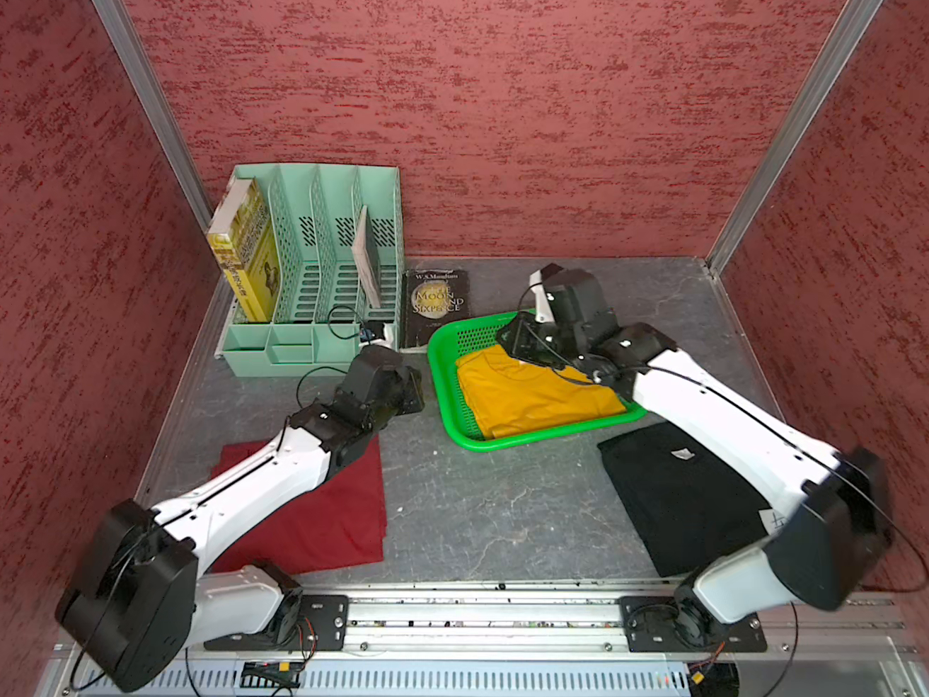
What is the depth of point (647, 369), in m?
0.547
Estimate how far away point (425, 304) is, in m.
1.122
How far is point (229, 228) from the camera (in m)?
0.905
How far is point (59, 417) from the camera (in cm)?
73.6
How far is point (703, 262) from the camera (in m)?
1.265
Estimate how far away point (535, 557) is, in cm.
81.7
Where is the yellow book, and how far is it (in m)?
(242, 243), 0.948 m
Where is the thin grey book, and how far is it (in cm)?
(364, 247), 100.0 cm
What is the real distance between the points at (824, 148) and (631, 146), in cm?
33.0
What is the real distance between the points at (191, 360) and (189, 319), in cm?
8.9
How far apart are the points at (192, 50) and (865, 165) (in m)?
1.146
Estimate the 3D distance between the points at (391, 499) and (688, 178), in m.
0.884
